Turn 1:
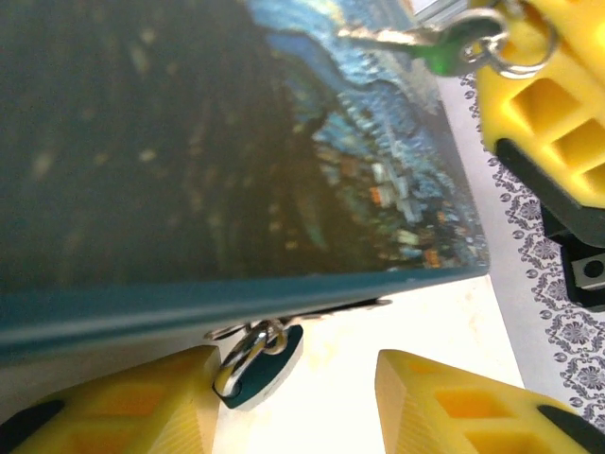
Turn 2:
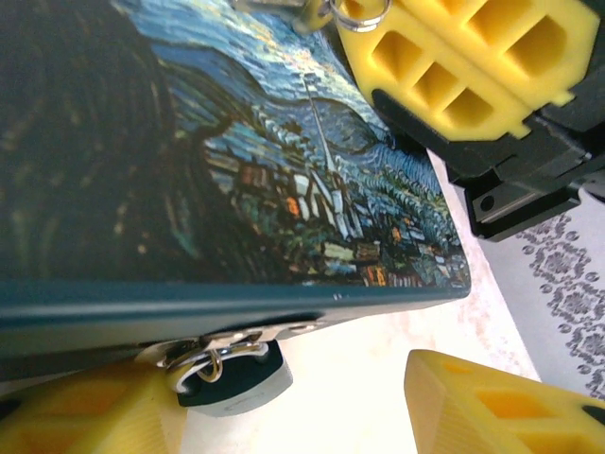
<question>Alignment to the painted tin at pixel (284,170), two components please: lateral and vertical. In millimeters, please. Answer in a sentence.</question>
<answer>To point right at the painted tin at pixel (284,170), I need to shift 3 mm left and 53 mm up.</answer>
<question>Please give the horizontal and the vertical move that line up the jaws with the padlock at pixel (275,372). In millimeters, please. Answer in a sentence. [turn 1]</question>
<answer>Aiming the tool tip at the padlock at pixel (275,372) without moving forward requires 6 mm left and 7 mm down.</answer>
